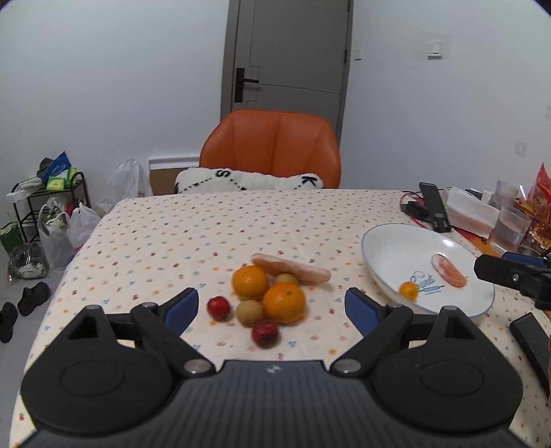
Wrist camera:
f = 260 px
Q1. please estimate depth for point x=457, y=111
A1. About 81.1 centimeters.

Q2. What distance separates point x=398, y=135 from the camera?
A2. About 122.2 centimeters.

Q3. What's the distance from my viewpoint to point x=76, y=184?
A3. About 131.4 centimeters.

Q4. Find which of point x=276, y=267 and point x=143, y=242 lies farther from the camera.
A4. Point x=143, y=242.

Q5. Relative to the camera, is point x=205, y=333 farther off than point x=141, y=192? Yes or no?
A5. No.

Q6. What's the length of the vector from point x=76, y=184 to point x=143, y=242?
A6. About 150.7 centimeters.

